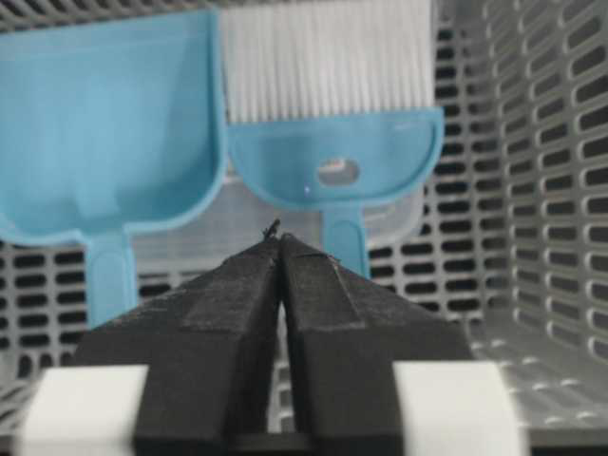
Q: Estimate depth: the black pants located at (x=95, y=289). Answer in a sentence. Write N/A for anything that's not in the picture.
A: N/A
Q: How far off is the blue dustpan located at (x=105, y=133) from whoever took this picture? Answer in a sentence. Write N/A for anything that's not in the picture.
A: I'd estimate 38.1 centimetres.
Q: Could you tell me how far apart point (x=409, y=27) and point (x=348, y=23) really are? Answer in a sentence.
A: I'd say 4.0 centimetres.
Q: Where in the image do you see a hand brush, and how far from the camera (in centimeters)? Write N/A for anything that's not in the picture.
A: (x=332, y=114), 37.4 centimetres
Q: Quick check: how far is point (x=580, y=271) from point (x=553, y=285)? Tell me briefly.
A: approx 3.2 centimetres
